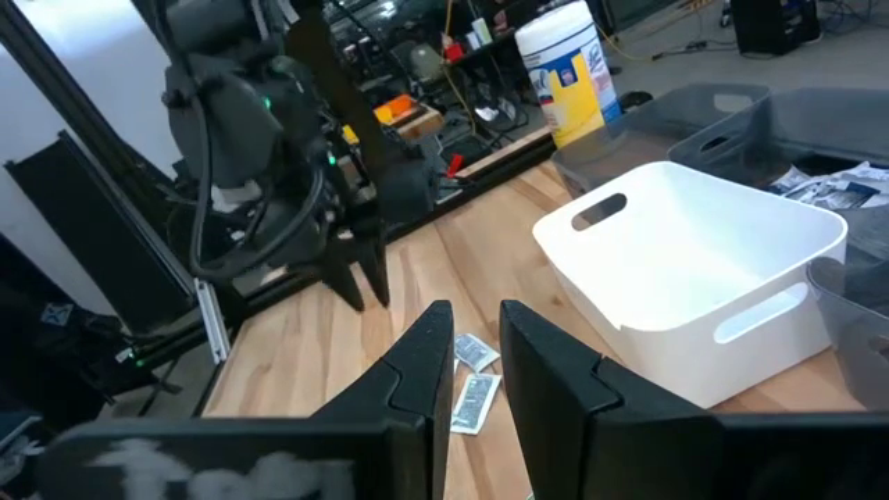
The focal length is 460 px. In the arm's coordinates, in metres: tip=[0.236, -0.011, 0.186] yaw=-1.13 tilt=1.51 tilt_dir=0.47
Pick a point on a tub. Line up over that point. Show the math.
Tub: pixel (689, 264)
Where the gripper would land: below the picture
Offset right in the picture ≈ 0.127 m
Offset up in the picture ≈ 0.261 m
Picture right, in the arm's axes = (cos(yaw), sin(yaw)) = (cos(-1.13), sin(-1.13)) = (0.427, -0.904)
Picture up, in the arm's axes = (-sin(yaw), cos(yaw)) = (0.904, 0.427)
Move = offset right * picture right + offset up * picture up = 0.127 * (0.427, -0.904) + 0.261 * (0.904, 0.427) = (0.290, -0.003) m
New position = tip + move = (0.236, -0.011) + (0.290, -0.003) = (0.526, -0.014) m
Length of the move = sqrt(0.290^2 + (-0.003)^2) = 0.290 m
Lined up already (within 0.02 m)? 0.290 >= 0.02, so no
